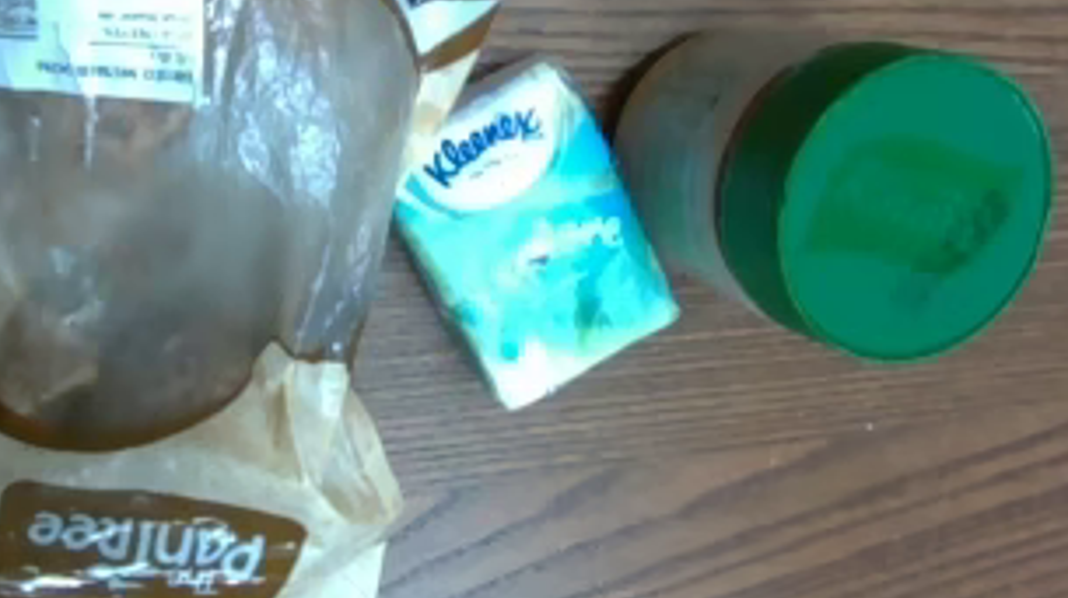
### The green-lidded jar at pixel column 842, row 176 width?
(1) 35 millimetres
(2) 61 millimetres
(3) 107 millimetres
2

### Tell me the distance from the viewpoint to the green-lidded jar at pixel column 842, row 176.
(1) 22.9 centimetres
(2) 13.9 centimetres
1

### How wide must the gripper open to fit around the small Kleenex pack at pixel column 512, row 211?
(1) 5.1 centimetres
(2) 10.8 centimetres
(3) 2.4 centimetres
1

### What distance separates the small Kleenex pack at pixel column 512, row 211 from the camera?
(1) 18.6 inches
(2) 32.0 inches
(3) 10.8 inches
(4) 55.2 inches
3

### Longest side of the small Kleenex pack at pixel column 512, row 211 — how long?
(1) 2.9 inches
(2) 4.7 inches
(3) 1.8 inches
1

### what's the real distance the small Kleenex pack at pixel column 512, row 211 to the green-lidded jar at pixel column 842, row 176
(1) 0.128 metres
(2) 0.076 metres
2

